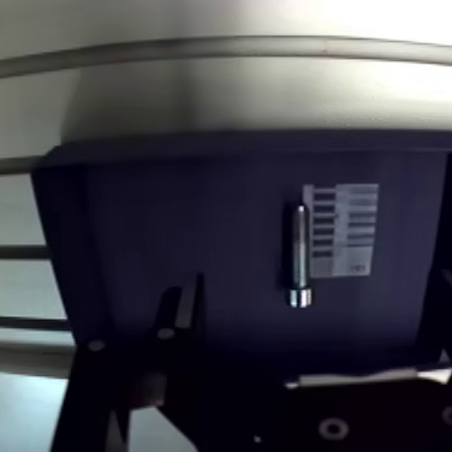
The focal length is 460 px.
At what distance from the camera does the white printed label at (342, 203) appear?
21.3 cm

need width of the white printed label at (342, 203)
3.2 cm

